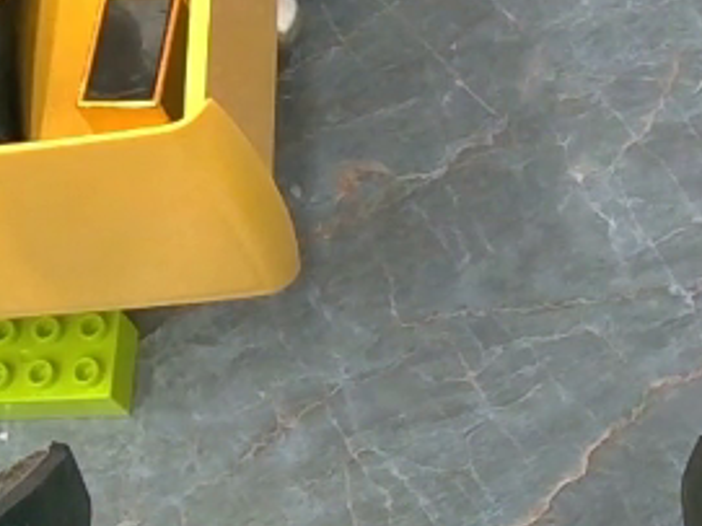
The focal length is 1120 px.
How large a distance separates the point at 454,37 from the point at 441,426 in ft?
0.506

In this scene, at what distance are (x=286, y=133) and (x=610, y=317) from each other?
0.139 meters

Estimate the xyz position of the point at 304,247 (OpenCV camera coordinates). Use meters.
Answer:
(-0.016, -0.005, 0.398)

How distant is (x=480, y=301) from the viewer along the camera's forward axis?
377 mm

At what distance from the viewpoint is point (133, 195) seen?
24.1cm

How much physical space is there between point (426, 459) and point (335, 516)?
0.112 ft

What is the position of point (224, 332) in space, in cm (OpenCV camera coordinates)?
(-4.3, 2.5, 38.9)

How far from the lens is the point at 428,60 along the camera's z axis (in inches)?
16.76

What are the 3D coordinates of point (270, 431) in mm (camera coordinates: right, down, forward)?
(-26, 56, 369)

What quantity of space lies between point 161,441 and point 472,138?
153 millimetres

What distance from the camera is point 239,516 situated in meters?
0.357

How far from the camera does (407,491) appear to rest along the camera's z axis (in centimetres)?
35.1

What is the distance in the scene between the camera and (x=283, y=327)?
1.265 feet

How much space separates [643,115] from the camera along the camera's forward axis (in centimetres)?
39.8

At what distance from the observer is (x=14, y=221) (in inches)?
9.87

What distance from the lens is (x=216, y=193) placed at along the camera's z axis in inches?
9.49

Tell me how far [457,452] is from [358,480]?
3.3 centimetres

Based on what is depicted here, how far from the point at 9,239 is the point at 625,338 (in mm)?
198
